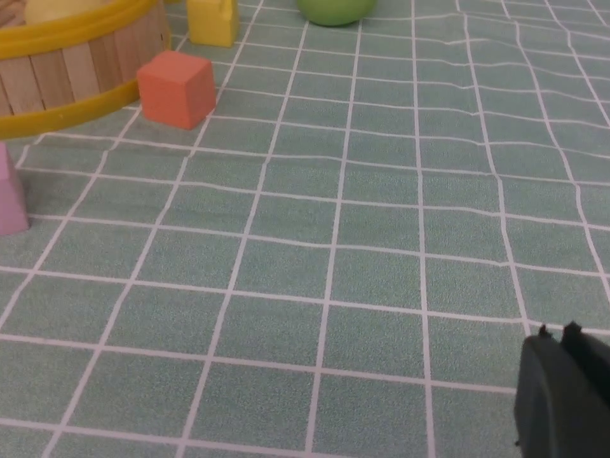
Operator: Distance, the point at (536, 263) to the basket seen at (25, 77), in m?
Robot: 0.314
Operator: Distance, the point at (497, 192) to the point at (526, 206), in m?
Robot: 0.019
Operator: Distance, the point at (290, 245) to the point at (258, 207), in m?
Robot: 0.034
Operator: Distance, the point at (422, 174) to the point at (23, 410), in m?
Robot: 0.242
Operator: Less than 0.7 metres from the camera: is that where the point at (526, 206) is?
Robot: yep
